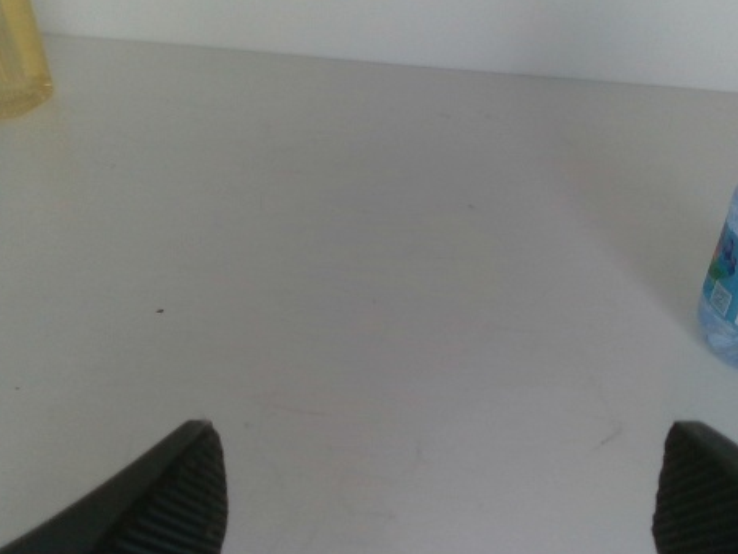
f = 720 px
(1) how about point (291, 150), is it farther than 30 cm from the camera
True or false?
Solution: true
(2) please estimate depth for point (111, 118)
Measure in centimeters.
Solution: Its depth is about 53.0 cm.
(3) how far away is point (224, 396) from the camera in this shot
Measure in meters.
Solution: Maybe 0.317 m.
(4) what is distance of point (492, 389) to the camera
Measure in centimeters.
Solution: It's 31.9 cm away.
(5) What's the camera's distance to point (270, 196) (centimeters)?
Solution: 44.7 cm or so.
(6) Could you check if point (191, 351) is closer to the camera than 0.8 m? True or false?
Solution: true
